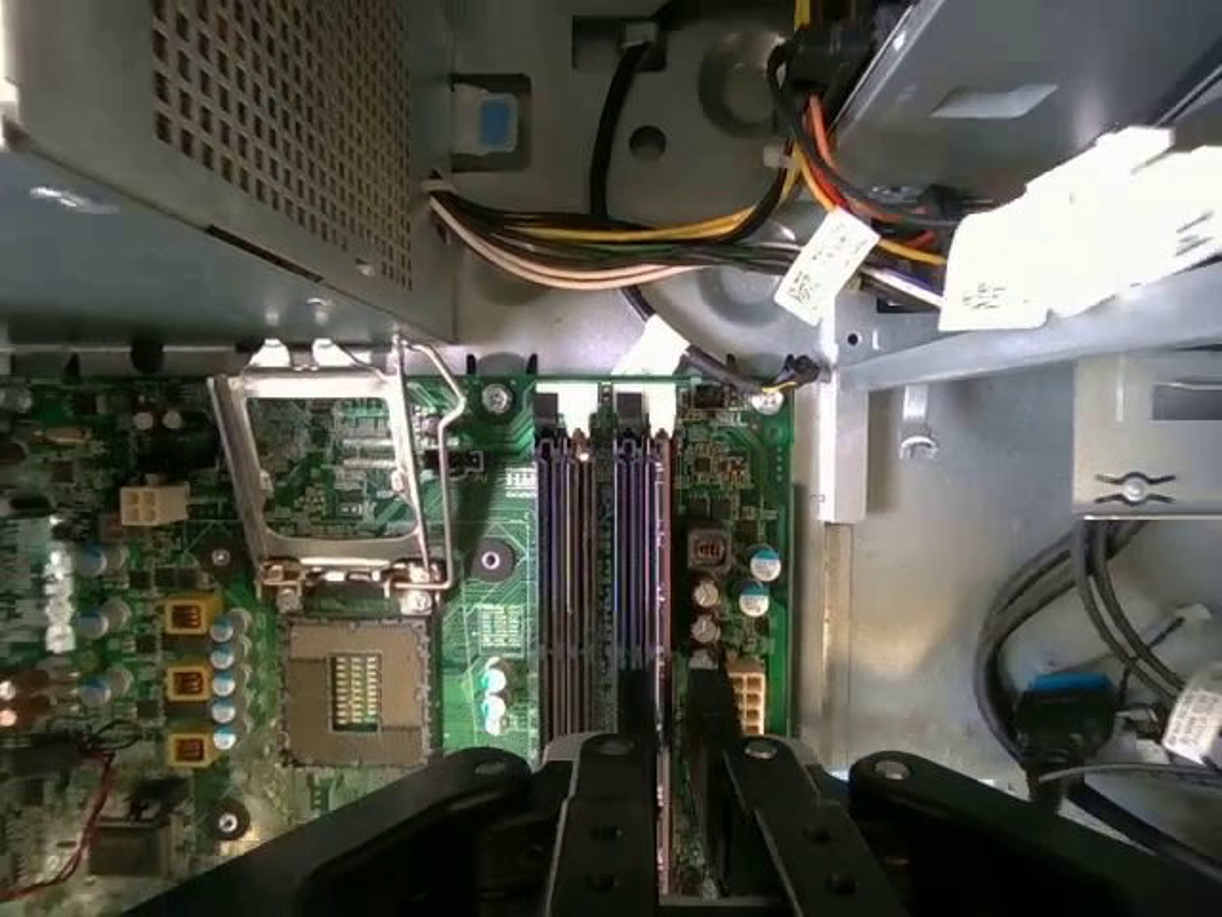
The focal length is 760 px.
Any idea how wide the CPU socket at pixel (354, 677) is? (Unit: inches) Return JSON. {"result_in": 1.6}
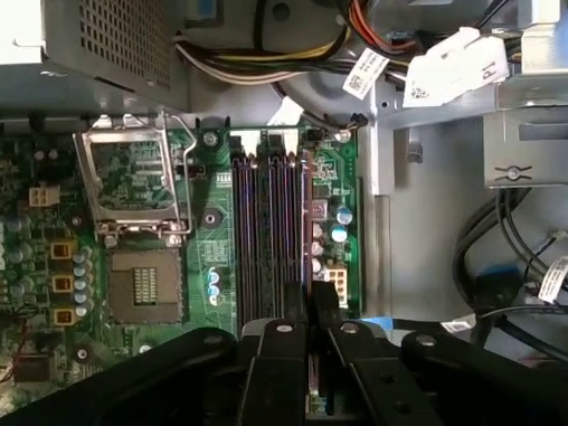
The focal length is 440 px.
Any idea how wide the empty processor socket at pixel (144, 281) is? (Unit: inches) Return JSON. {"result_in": 1.6}
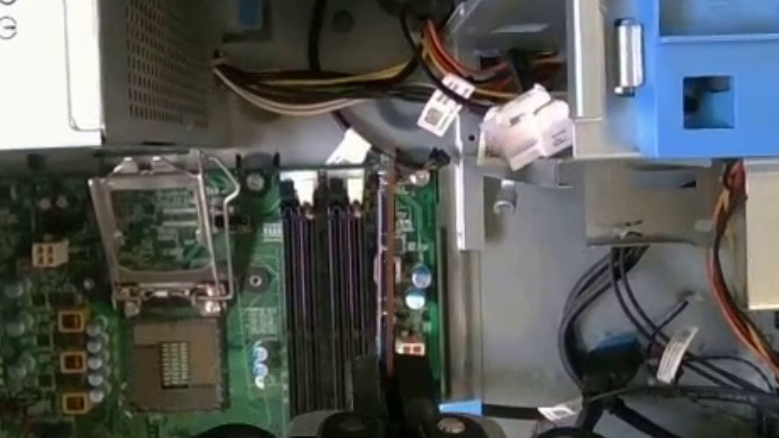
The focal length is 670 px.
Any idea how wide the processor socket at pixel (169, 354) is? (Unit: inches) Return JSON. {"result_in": 1.6}
